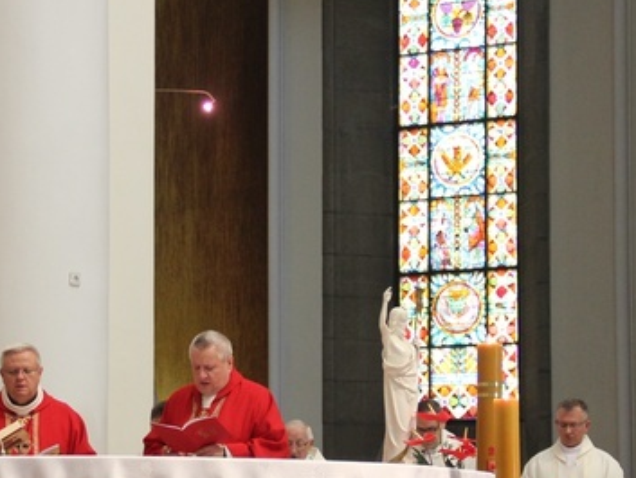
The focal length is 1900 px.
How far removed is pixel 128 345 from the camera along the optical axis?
31.6 ft

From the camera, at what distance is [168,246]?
1753 centimetres

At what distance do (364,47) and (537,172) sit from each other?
197cm

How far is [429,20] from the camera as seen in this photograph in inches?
657

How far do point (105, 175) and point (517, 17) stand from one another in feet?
25.6

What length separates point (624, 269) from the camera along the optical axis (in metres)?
15.3

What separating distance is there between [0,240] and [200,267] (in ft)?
28.5

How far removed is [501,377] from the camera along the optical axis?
4368 mm

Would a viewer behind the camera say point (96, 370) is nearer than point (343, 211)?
Yes

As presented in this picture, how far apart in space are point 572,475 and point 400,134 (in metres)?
6.45

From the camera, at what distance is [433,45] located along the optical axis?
16660 mm

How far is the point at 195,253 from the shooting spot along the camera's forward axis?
17.5 meters

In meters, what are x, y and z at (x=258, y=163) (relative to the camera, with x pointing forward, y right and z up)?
(17.17, -0.54, 0.68)

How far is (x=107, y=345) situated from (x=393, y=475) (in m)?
3.13

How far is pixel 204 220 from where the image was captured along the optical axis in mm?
17489

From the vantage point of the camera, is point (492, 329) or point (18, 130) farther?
point (492, 329)

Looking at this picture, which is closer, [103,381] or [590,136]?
[103,381]

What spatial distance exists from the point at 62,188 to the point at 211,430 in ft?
7.92

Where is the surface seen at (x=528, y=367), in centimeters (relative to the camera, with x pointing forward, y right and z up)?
(1578, 174, -106)

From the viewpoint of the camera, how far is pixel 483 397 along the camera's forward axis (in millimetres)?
4286

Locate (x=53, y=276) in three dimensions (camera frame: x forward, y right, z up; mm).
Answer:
(8755, -1225, -174)
